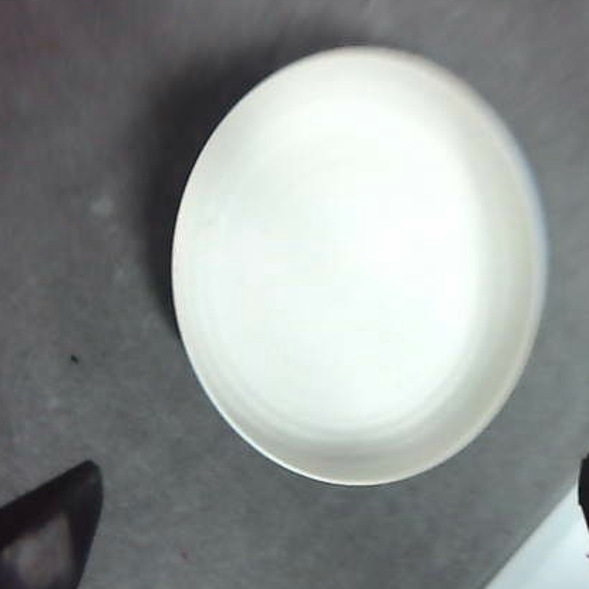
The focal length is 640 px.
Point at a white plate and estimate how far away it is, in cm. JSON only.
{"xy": [359, 252], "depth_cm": 33.6}
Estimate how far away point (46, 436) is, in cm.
29.4
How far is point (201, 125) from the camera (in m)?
0.31
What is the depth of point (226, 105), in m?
0.31
